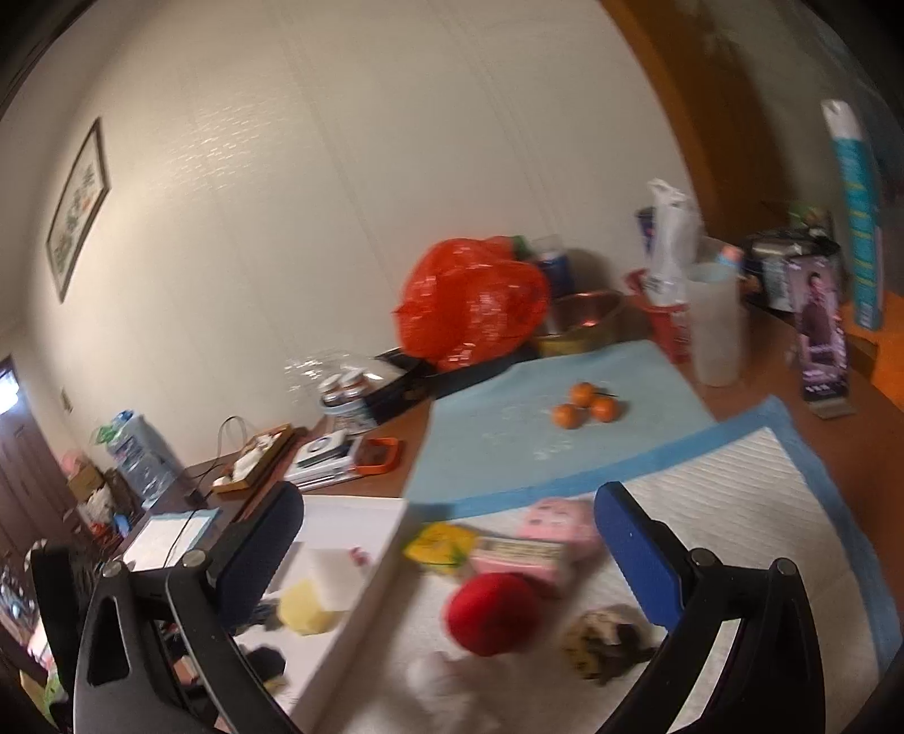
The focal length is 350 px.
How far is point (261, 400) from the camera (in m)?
1.042
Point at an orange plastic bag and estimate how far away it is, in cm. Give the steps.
Position in the image: (472, 304)
Edge pixels: (454, 239), (486, 360)
Size in the image = √((486 - 454)² + (360 - 239)²) = 125 px
Physical size ≈ 21.4 cm
Depth = focal length × physical size / size in the image = 350 × 21.4 / 125 = 59.9 cm
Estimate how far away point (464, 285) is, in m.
0.563
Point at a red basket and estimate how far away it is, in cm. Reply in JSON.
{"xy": [666, 319], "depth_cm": 39.8}
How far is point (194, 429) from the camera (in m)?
1.191
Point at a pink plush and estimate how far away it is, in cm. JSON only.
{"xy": [560, 521], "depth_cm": 25.6}
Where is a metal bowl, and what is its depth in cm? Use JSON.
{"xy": [594, 327], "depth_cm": 49.9}
